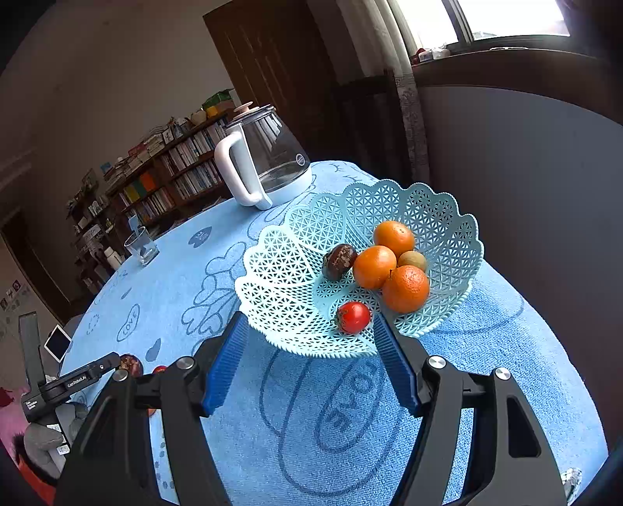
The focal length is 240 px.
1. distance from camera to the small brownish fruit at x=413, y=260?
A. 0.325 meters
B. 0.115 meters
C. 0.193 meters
C.
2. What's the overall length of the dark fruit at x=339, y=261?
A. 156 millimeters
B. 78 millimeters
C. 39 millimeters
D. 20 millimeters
C.
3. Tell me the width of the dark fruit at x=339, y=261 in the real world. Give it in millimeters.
25 millimeters
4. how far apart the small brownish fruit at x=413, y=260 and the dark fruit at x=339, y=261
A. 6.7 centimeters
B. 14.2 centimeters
A.
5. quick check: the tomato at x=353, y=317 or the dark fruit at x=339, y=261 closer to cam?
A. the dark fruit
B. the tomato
B.
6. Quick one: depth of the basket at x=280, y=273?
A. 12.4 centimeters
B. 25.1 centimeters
B.
